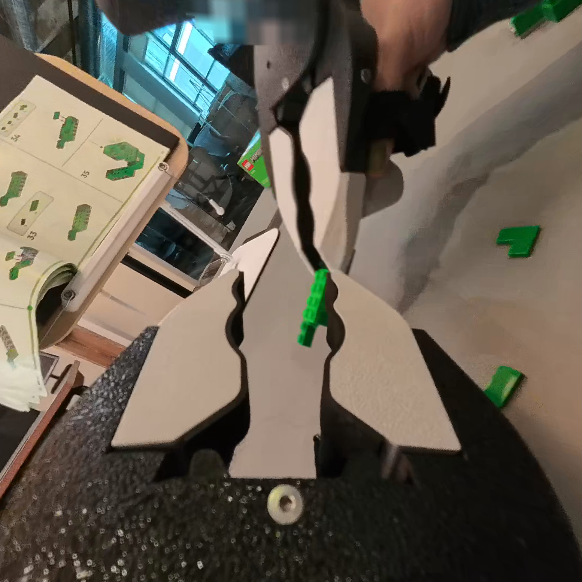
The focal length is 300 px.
I'd like the distance from the camera to point (105, 496). A rough figure will do.

The z-distance from the camera to point (105, 496) is 2 inches.

I'd like the distance from the camera to point (239, 421). A rough figure will do.

The z-distance from the camera to point (239, 421) is 3 inches.

I'd like the distance from the camera to point (216, 226). A rough figure will do.

The z-distance from the camera to point (216, 226) is 142 inches.

I'd like the distance from the camera to point (449, 71). A rough figure will do.

The z-distance from the camera to point (449, 71) is 12 inches.

I'd like the distance from the camera to point (529, 18). A rough figure will do.

The z-distance from the camera to point (529, 18) is 9 inches.

